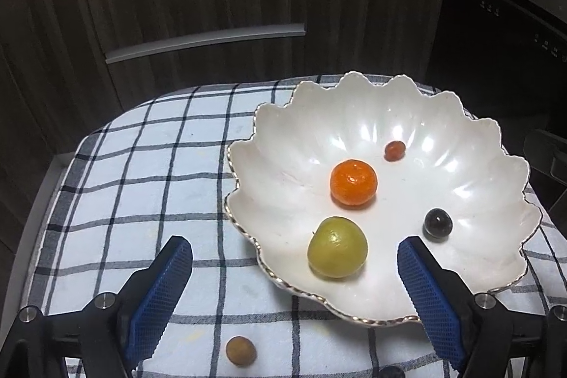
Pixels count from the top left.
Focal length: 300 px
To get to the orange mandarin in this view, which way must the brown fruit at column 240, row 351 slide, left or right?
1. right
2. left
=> 1.
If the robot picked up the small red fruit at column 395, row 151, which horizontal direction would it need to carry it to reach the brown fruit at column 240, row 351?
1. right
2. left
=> 2.
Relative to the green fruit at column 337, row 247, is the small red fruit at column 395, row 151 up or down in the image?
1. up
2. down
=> 1.
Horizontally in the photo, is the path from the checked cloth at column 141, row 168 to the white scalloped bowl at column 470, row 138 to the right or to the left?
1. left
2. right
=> 2.
